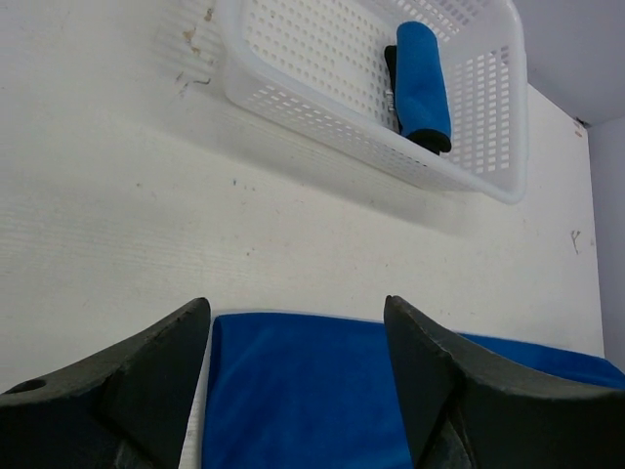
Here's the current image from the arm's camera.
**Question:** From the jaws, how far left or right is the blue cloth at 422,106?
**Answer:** Right: 123 millimeters

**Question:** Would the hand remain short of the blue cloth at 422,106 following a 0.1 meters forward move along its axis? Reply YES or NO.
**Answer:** YES

